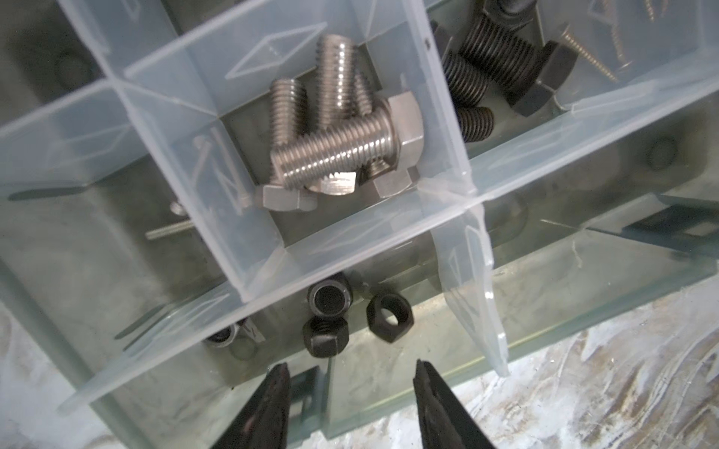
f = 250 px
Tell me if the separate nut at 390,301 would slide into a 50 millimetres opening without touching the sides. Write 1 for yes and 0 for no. 1
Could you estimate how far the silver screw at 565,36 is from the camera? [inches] 4.0 inches
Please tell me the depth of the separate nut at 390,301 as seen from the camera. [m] 0.133 metres
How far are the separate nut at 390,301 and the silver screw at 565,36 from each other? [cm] 12.9 centimetres
